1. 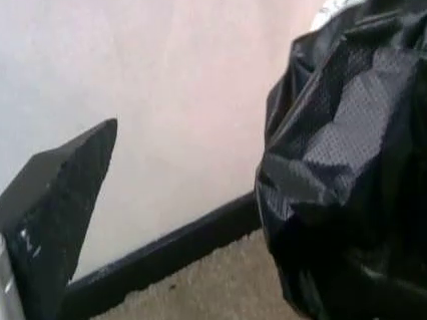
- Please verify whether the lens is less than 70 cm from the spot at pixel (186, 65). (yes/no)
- yes
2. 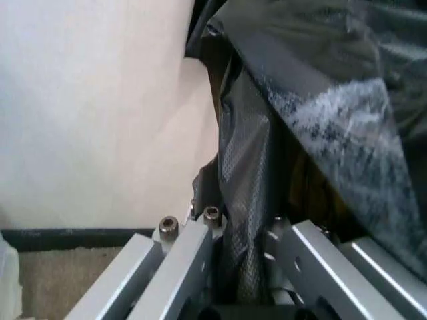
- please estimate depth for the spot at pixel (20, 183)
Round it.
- ~40 cm
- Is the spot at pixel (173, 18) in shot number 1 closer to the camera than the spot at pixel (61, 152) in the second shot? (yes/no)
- yes
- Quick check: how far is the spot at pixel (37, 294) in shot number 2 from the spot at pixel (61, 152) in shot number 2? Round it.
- ~24 cm
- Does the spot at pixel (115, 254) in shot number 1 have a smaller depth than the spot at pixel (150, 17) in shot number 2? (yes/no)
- no
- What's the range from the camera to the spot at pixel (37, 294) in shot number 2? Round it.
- ~44 cm
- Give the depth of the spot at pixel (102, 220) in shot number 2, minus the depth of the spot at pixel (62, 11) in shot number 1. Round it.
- 21 cm
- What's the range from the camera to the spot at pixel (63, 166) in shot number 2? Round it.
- ~41 cm
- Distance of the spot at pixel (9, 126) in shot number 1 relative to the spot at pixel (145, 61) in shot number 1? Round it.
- ~14 cm
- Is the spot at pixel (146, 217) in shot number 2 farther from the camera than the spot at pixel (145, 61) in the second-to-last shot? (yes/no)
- yes
